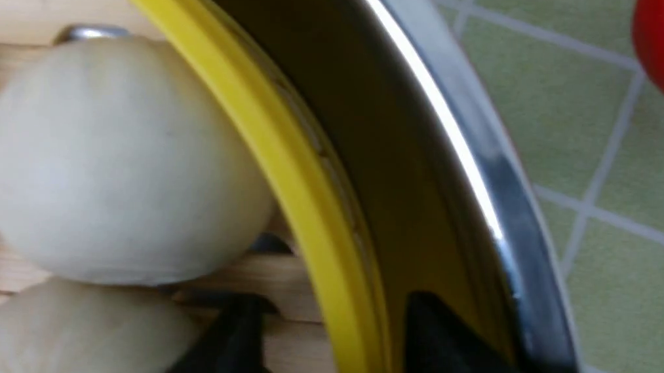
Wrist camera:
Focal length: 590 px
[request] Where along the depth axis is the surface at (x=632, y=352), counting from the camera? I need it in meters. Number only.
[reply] 0.156
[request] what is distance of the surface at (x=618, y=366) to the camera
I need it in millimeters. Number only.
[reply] 156
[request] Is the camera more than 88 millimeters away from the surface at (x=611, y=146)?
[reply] Yes.
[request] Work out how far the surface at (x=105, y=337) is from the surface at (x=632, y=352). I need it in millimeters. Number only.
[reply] 128
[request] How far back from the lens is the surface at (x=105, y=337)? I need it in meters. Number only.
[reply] 0.109
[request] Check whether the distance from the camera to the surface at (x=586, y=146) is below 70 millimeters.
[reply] No.
